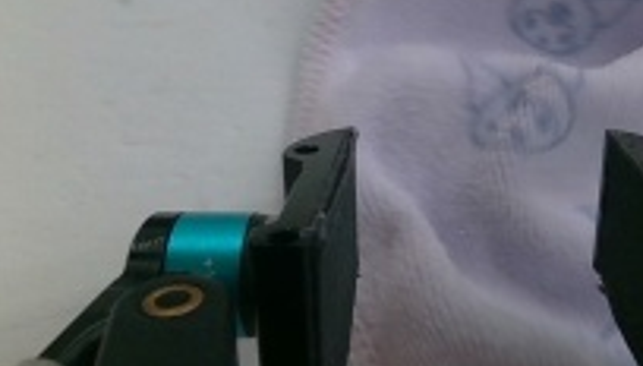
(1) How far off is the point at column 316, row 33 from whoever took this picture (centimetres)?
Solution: 15.4 cm.
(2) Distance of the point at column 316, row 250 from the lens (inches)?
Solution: 2.9 in.
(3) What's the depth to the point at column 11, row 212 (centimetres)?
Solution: 13.1 cm.
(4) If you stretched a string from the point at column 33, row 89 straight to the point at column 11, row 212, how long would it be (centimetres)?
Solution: 2.9 cm.
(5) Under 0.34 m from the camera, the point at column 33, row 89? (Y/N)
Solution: Y.
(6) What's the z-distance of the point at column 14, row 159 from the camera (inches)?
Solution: 5.4 in.
